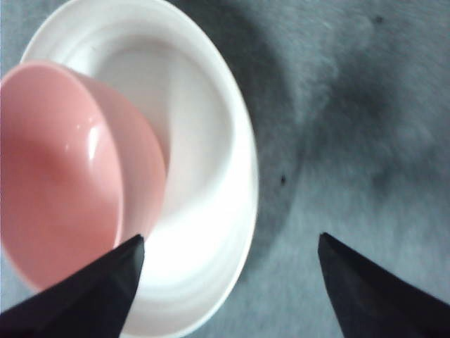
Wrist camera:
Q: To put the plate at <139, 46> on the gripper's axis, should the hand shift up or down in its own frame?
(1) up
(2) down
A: (1) up
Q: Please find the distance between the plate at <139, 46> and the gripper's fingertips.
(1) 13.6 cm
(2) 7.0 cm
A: (1) 13.6 cm
